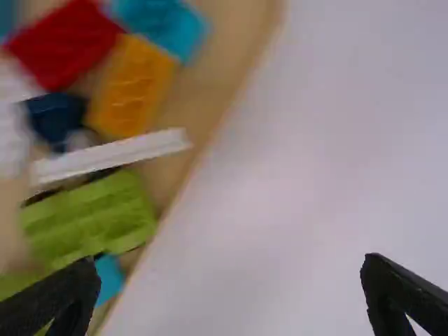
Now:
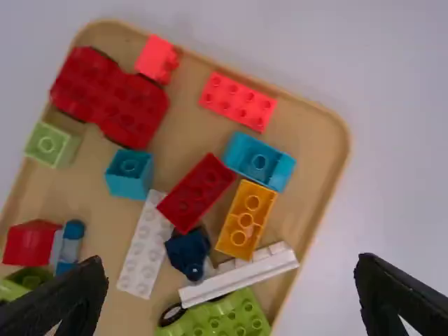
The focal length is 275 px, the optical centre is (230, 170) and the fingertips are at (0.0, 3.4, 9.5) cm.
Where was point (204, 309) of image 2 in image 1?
[76, 194]
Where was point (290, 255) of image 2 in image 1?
[177, 135]
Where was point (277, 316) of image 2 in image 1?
[167, 208]
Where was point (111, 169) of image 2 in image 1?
out of view
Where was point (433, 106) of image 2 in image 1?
out of view
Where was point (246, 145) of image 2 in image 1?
out of view
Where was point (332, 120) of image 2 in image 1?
out of view
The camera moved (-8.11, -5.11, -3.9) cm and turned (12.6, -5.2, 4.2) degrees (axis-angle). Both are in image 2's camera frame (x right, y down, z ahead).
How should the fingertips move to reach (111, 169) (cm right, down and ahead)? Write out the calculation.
Match in image 1: out of view, so can't triangulate
Estimated depth ≈ 23.0 cm
Right of the camera = (x - centre x) * depth / focal length = (111 - 230) * 23.0 / 275 = -10.0 cm
Down from the camera = (y - centre y) * depth / focal length = (169 - 170) * 23.0 / 275 = -0.1 cm
From the fingertips = (right, down, depth) - fingertips = (-10.0, -0.1, 23.0) - (0.0, 3.4, 9.5) = (-10.0, -3.5, 13.5) cm
Is that point where the fingertips would close? no
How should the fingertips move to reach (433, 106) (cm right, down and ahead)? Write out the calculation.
Match in image 1: out of view, so can't triangulate
Estimated depth ≈ 25.2 cm
Right of the camera ≈ 19.0 cm
Down from the camera ≈ -6.0 cm
From the fingertips = (right, down, depth) - fingertips = (19.0, -6.0, 25.2) - (0.0, 3.4, 9.5) = (19.0, -9.4, 15.7) cm
Is that point where the fingertips would close? no
